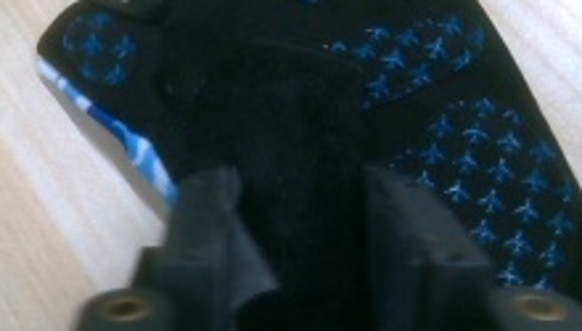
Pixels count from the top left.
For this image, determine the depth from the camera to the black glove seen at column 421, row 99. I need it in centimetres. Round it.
11 centimetres.

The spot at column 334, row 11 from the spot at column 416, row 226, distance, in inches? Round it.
2 inches.

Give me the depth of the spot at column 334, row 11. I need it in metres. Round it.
0.11 metres.

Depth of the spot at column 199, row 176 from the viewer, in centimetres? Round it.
9 centimetres.

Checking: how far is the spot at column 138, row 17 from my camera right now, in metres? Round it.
0.11 metres.

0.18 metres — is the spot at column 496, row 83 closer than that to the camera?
Yes.

